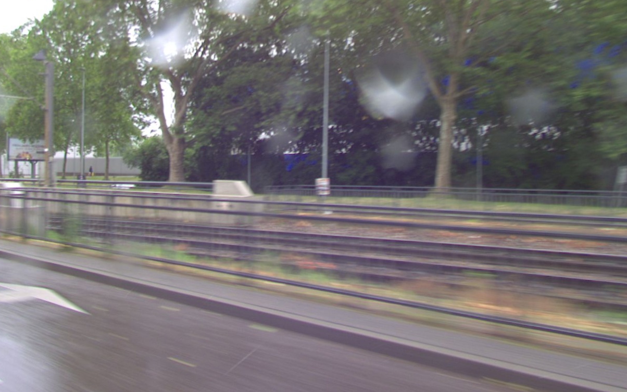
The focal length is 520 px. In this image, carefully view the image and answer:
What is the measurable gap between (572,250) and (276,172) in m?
35.4

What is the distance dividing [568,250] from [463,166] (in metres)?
31.2

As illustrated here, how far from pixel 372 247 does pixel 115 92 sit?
33.5m

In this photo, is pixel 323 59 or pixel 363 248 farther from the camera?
pixel 323 59

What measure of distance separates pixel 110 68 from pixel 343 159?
73.0ft

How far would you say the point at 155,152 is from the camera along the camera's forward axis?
51.7 meters

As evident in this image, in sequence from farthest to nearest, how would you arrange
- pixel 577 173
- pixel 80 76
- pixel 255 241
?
pixel 80 76 > pixel 577 173 > pixel 255 241

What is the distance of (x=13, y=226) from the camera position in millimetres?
10087

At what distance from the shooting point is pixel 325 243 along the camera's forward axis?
12.3 meters

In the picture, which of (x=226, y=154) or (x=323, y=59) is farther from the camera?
(x=226, y=154)

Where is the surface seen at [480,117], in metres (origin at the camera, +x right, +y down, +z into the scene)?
(10.59, -4.95, 34.25)

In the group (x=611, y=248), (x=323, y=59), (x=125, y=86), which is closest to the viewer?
(x=611, y=248)

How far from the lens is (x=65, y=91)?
40863 mm

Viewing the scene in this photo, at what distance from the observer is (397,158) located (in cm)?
4188

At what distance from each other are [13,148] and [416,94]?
3855 cm

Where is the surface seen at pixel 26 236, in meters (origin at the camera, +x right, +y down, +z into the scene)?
(-5.24, 0.73, 9.09)

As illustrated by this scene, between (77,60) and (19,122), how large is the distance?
7.44m

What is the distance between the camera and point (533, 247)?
490 inches

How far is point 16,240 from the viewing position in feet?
32.9

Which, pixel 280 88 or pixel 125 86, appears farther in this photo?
pixel 125 86

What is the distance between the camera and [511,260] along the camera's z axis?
33.3 ft

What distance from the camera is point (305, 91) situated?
3261cm

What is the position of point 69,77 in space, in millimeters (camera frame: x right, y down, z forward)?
(-20844, -9761, 42057)
